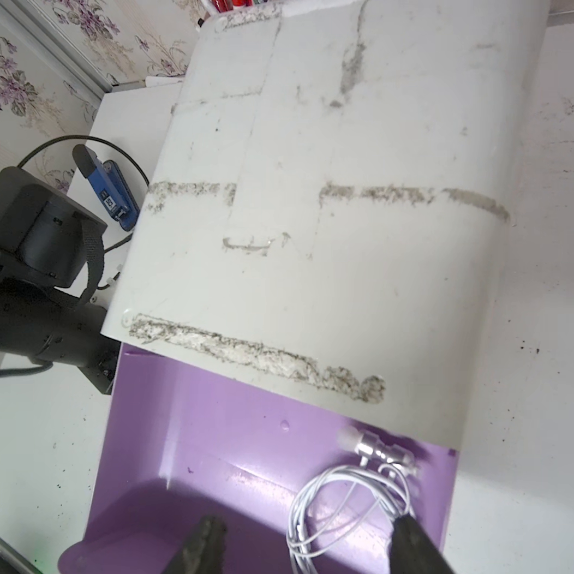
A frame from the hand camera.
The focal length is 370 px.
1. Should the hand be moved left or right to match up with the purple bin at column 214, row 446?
Left for the purple bin at column 214, row 446.
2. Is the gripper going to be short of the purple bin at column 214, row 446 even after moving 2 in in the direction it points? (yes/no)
Yes.
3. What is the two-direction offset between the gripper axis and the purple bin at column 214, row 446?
It's 2.3 in to the left and 3.5 in down in the gripper's frame.
